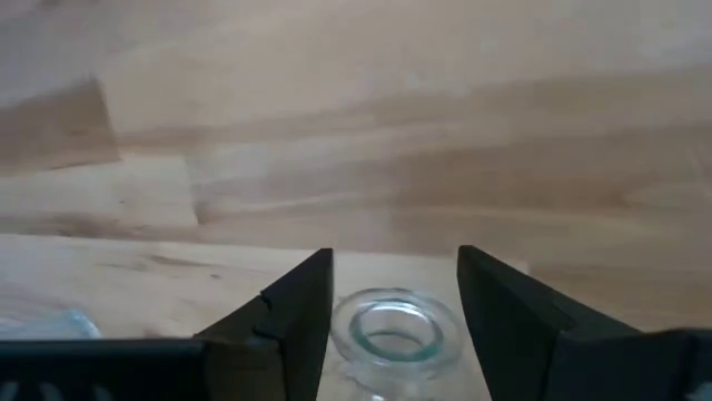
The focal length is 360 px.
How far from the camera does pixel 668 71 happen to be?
0.09 m

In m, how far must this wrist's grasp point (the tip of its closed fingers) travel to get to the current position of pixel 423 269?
0.02

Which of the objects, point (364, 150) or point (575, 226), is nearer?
point (575, 226)

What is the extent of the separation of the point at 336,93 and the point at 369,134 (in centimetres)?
1.9

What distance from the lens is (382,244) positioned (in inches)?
5.17

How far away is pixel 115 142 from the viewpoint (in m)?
0.19

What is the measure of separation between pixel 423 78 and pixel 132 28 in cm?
14.2

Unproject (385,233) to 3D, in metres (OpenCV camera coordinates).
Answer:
(0.008, 0.012, 0.130)

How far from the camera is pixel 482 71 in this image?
0.337 ft

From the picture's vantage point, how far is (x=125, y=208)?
20.3 centimetres

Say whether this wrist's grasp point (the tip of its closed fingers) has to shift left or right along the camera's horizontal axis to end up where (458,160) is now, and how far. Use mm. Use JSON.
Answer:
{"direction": "right", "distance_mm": 19}

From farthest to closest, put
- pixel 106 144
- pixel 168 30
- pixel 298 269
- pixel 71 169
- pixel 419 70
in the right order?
pixel 71 169
pixel 106 144
pixel 168 30
pixel 419 70
pixel 298 269

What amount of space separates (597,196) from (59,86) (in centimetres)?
26.7

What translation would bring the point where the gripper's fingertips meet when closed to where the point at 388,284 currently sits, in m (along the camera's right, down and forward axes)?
(-0.001, 0.012, 0.025)

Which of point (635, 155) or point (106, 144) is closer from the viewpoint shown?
point (635, 155)

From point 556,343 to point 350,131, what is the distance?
0.09 meters

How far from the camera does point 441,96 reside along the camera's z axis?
0.11 m

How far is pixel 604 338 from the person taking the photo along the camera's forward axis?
57 millimetres

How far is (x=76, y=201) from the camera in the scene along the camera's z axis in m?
0.23

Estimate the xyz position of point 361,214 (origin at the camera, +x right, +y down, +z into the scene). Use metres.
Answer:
(-0.001, 0.005, 0.133)

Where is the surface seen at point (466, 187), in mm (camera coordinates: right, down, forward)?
(32, -4, 113)

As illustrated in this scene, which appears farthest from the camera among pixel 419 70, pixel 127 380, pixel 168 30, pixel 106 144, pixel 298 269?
pixel 106 144

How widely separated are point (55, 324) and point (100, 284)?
48 millimetres

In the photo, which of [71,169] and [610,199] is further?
[71,169]

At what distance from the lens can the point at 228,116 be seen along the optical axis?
0.494 ft

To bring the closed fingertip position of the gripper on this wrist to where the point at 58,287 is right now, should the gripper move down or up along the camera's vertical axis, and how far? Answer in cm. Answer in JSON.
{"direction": "down", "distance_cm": 4.7}
